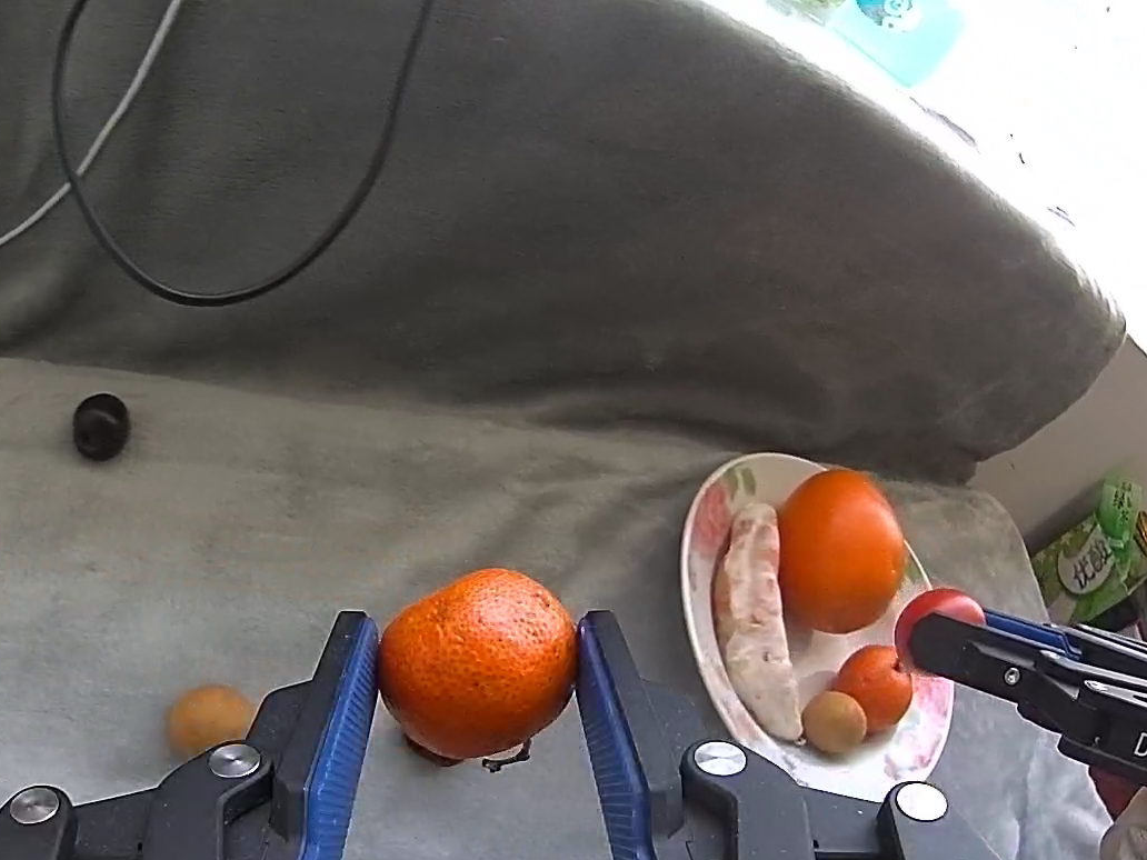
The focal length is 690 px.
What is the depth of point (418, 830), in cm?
20.0
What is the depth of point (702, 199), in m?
0.26
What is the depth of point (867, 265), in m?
0.29
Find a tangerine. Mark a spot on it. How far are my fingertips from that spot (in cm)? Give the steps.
Where the fingertips would meet: at (476, 630), depth ≈ 13.1 cm
Tangerine: at (477, 661), depth ≈ 11.0 cm
Ahead = object depth − fingertip depth = 11.0 − 13.1 = -2.1 cm
Right of the fingertips ≈ 0.0 cm
Down from the fingertips ≈ 0.0 cm
Distance = √(ahead² + right² + down²) = √((-2.1)² + 0.0² + 0.0²) = 2.1 cm
